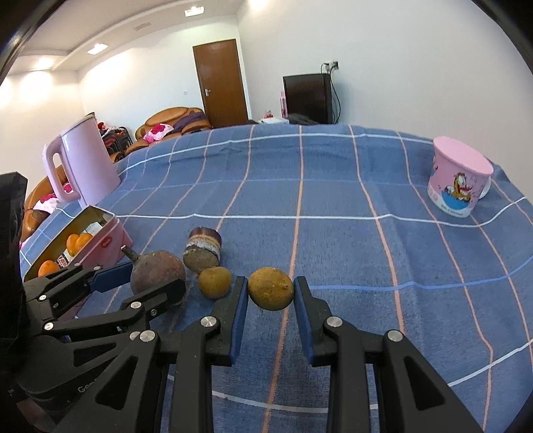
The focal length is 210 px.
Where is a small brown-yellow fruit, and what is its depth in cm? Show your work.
Pixel: (270, 288)
Edges: (248, 288), (293, 288)
Size in the image = 293 − 248 = 45 px
True size ≈ 2.5 cm
Distance from the camera = focal length × true size / size in the image = 210 × 2.5 / 45 = 11.7 cm
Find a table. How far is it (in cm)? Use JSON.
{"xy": [333, 173], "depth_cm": 29.3}
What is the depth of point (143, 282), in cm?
12.6
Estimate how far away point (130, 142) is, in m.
3.117
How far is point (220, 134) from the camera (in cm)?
35.8
